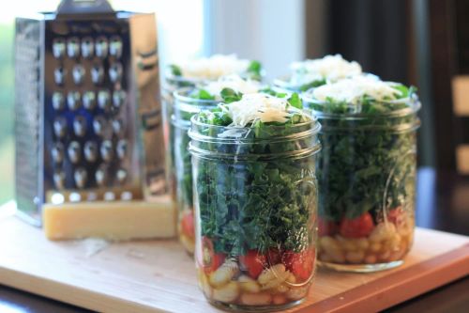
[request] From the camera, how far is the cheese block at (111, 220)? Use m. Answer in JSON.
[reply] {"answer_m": 1.100}
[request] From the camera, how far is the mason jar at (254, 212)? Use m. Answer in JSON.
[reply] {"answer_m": 0.894}
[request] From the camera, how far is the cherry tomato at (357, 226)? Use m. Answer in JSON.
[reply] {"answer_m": 0.987}
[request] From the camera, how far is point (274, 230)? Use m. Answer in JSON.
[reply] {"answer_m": 0.899}
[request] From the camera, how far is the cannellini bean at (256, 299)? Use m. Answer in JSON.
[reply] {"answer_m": 0.911}
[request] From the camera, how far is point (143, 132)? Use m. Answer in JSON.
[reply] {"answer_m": 1.129}
